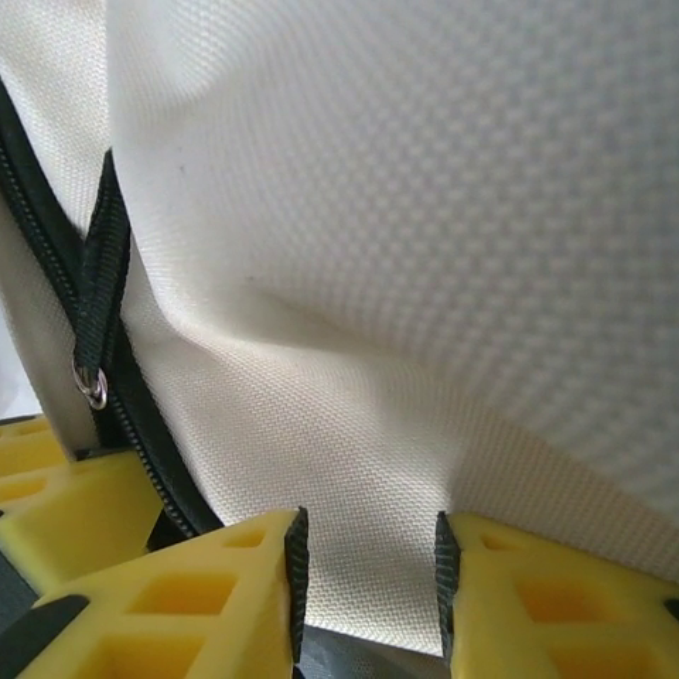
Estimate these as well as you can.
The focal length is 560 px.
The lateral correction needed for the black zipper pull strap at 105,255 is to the left.
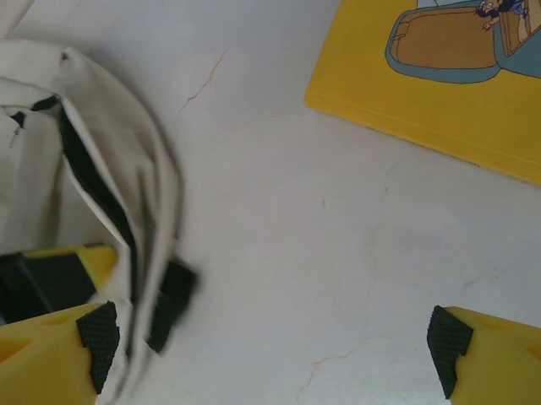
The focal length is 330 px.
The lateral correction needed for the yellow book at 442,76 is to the right.
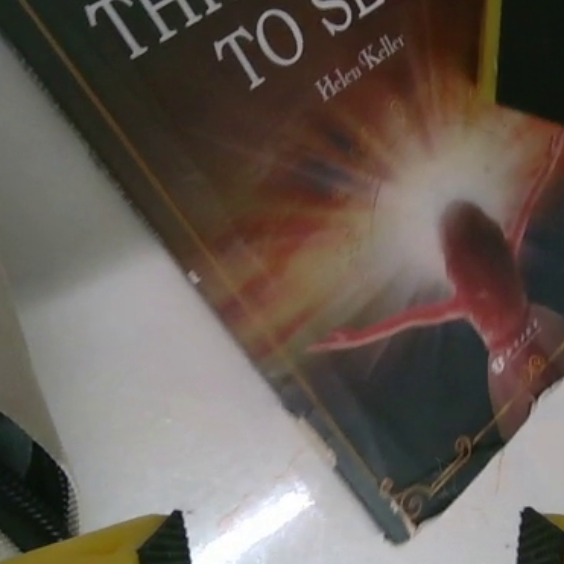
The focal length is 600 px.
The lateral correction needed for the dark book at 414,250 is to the right.
